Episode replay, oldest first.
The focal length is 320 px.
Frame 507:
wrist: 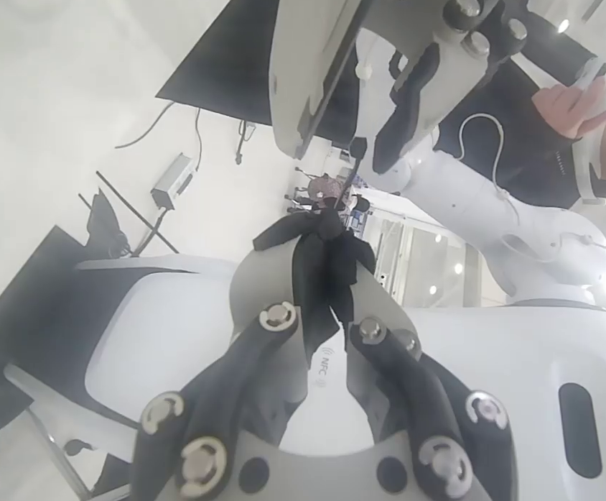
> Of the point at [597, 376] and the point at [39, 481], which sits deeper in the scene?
The point at [39, 481].
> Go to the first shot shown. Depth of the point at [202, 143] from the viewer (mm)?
Its depth is about 1935 mm.
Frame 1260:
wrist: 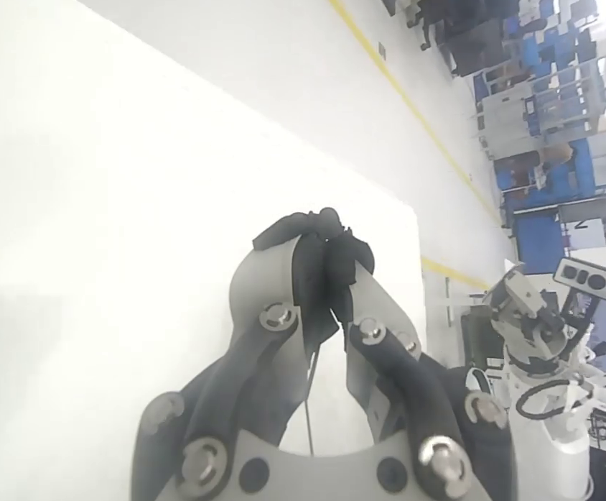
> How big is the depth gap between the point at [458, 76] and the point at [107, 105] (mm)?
Around 4207 mm, I think.
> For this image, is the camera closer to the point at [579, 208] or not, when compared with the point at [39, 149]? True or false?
False
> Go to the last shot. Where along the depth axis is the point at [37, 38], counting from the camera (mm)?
Around 292 mm.
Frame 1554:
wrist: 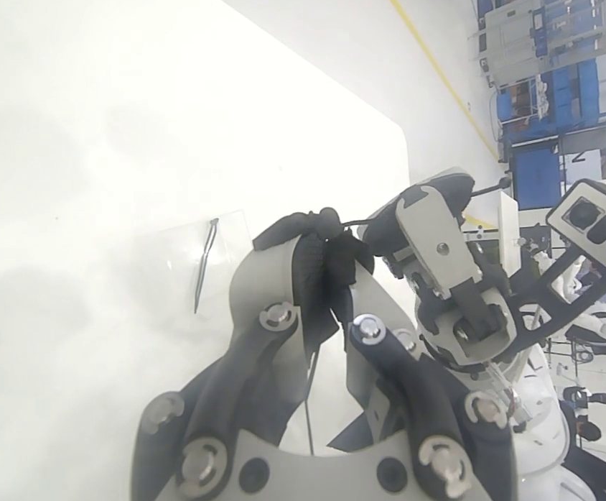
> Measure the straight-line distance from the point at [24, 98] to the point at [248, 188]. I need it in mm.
That's roughly 208 mm.
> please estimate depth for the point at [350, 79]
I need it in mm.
About 1878 mm from the camera.
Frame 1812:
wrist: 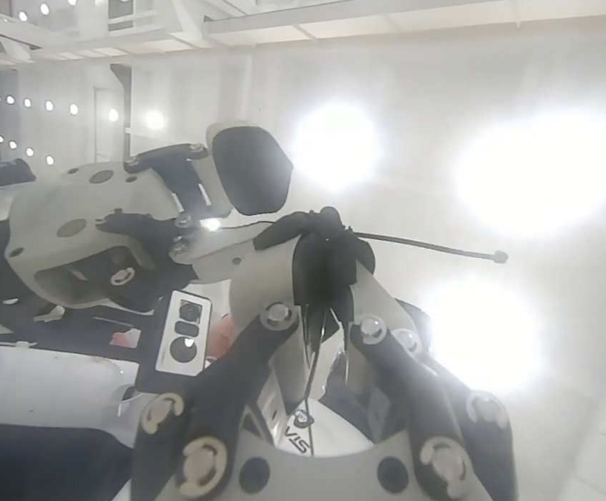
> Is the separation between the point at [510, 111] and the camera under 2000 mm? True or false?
False
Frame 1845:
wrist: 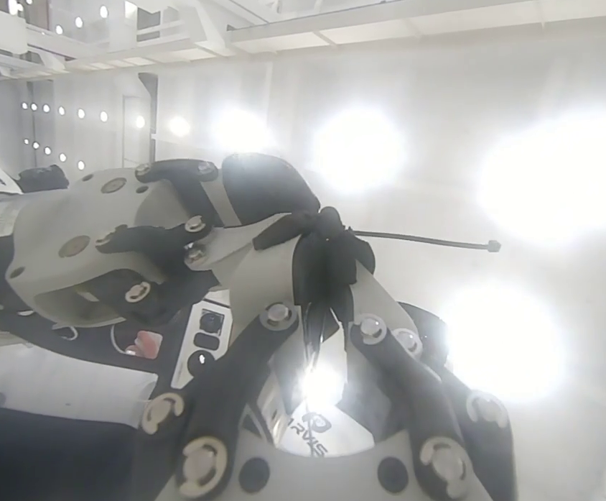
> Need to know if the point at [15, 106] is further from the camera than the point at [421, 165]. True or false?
True
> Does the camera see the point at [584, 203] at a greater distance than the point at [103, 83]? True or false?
False
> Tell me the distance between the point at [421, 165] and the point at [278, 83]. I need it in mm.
Close to 4455 mm.
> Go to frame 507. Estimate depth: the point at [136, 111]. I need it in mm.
The depth is 357 mm.
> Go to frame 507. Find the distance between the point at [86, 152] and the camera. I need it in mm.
About 313 mm from the camera.
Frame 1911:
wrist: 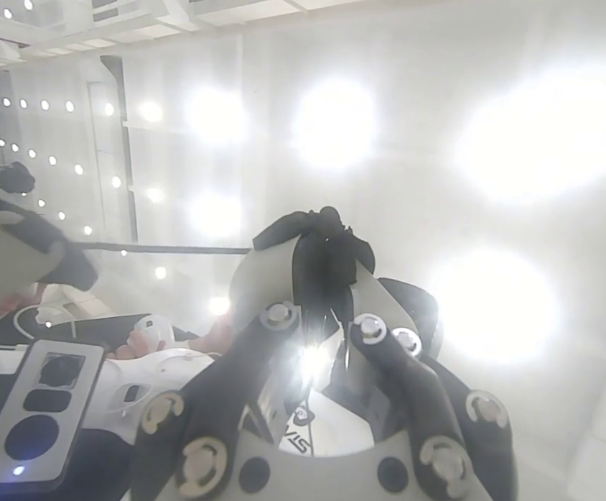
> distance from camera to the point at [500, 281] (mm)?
Its depth is about 5230 mm.
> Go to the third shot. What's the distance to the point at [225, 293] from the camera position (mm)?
The point at [225, 293] sits about 372 mm away.
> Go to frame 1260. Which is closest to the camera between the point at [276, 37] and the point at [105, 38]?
I'd say the point at [105, 38].
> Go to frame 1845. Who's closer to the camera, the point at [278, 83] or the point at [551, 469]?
Pretty sure it's the point at [551, 469].
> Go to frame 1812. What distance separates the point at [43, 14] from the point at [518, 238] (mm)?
The distance is about 14250 mm.
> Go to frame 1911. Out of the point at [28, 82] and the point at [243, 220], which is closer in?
The point at [243, 220] is nearer the lens.
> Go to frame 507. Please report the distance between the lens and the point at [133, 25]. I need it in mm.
It's roughly 323 mm from the lens.
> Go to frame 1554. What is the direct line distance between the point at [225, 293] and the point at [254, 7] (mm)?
I'd say 1448 mm.
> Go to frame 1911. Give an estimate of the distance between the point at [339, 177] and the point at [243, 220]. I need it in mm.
Looks like 3159 mm.
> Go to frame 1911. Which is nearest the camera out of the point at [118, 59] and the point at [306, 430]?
Should be the point at [306, 430].
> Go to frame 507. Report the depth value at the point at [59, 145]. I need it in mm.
I'd estimate 285 mm.
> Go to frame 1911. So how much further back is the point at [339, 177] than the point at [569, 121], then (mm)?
Just about 2440 mm.
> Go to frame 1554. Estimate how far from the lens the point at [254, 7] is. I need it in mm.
That's 1349 mm.
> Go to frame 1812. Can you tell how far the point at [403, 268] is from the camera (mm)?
I'd say 6126 mm.
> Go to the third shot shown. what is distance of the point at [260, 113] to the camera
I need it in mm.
The depth is 424 mm.
